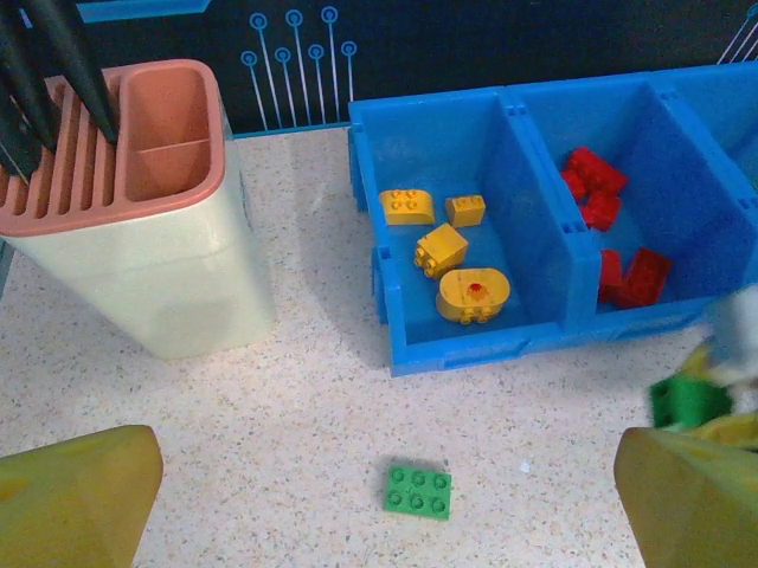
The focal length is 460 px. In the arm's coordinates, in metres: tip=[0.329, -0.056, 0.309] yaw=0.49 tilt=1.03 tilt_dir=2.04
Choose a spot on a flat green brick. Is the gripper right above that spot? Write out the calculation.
Flat green brick: pixel (418, 490)
Going straight down, the gripper lands at: (371, 539)
Error right in the image ≈ 0.034 m
Error up in the image ≈ 0.032 m
Image right, in the arm's axes = (cos(yaw), sin(yaw)) = (cos(0.49), sin(0.49)) = (0.882, 0.471)
Image up, in the arm's axes = (-sin(yaw), cos(yaw)) = (-0.471, 0.882)
Move = error right × image right + error up × image up = 0.034 × (0.882, 0.471) + 0.032 × (-0.471, 0.882) = (0.015, 0.044) m
Target = tip + move = (0.329, -0.056) + (0.015, 0.044) = (0.344, -0.012) m
Length of the move = √(0.015² + 0.044²) = 0.046 m
Lined up (within 0.02 m)? 0.046 ≥ 0.02, so no
